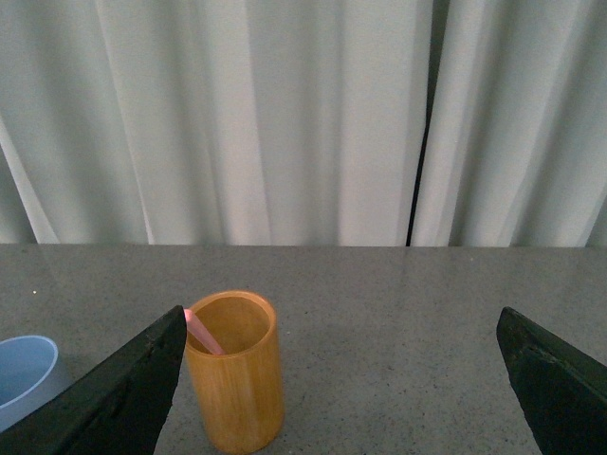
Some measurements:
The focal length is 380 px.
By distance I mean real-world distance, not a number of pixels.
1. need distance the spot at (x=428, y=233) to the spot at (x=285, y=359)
Around 34.2 cm
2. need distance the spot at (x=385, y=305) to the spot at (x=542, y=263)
Around 29.2 cm
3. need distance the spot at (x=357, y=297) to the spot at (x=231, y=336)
Around 22.6 cm
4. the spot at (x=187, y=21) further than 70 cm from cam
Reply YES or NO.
NO
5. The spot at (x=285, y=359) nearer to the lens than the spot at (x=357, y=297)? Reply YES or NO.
YES
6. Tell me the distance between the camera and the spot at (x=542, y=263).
Around 60.5 cm
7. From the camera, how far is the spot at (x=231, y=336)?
Around 35.8 cm
